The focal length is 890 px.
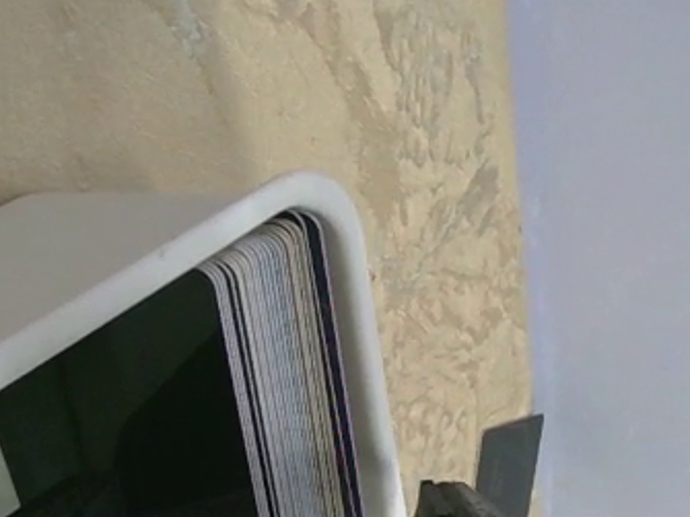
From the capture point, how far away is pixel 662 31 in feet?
0.91

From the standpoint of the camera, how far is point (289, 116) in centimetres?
21.6

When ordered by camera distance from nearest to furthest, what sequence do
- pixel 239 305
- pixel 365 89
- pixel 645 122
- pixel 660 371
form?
pixel 239 305
pixel 365 89
pixel 645 122
pixel 660 371

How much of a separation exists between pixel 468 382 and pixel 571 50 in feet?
0.38

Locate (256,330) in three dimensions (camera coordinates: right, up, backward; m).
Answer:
(-0.013, -0.011, -0.131)

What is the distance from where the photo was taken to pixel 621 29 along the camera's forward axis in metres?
0.28

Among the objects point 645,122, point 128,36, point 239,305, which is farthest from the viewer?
point 645,122

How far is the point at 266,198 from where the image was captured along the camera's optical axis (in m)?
0.13

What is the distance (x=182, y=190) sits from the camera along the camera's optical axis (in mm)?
191

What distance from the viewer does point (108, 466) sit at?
15.3 centimetres

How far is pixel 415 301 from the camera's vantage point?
10.79 inches

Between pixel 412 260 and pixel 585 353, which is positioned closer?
pixel 412 260

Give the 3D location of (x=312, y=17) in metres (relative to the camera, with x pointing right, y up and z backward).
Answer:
(-0.008, 0.057, -0.218)

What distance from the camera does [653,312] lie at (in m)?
0.32

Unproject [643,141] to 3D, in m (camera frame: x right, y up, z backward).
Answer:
(0.097, 0.037, -0.296)

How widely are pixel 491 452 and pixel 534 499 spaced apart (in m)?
0.06

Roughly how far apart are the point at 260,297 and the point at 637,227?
0.696 ft

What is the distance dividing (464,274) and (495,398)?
6.0 centimetres

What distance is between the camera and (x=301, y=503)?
0.15 metres

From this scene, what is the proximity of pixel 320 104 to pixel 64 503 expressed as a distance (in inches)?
5.18

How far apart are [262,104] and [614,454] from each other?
226 millimetres

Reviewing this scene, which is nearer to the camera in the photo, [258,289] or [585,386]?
[258,289]

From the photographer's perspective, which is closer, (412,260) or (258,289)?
(258,289)
